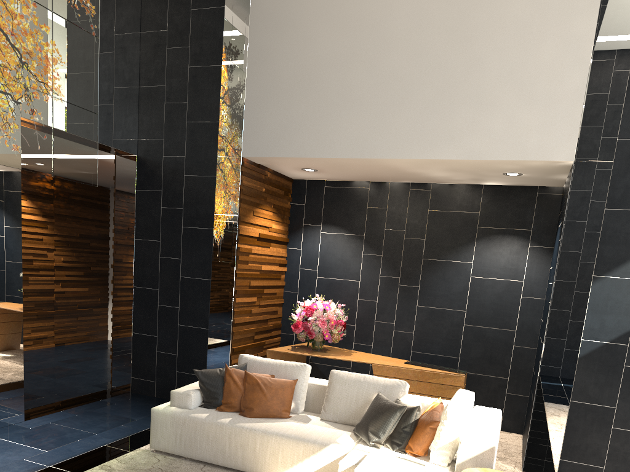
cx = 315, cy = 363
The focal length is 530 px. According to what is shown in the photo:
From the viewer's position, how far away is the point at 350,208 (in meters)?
6.57

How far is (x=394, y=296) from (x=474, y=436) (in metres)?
3.18

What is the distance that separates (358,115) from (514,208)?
2074 millimetres

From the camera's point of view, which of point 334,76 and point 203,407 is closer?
point 203,407

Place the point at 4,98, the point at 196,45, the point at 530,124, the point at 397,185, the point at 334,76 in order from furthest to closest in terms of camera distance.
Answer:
1. the point at 397,185
2. the point at 196,45
3. the point at 334,76
4. the point at 530,124
5. the point at 4,98

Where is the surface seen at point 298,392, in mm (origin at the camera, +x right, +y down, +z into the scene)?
(-150, 259, 4710)

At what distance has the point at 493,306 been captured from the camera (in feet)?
20.1

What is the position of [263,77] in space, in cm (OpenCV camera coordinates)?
(-52, -292, 540)

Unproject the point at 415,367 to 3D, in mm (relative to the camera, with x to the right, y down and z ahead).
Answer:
(1091, 49, 5756)

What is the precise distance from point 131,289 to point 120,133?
1.73 meters

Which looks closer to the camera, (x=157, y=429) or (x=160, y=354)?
(x=157, y=429)

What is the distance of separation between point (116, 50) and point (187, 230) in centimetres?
195

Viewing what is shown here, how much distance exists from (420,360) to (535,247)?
1814mm

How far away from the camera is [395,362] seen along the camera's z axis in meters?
5.96

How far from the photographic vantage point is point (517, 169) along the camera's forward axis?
5058 mm

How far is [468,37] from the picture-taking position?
4.67 m

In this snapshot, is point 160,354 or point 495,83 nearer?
point 495,83

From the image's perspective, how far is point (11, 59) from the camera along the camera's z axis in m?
3.56

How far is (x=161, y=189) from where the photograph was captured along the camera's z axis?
6.03 meters

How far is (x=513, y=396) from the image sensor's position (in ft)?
20.3

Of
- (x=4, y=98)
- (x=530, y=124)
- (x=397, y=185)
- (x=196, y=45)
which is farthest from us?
(x=397, y=185)

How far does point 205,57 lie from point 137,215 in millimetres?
1860

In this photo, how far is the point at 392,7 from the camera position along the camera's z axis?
4863mm
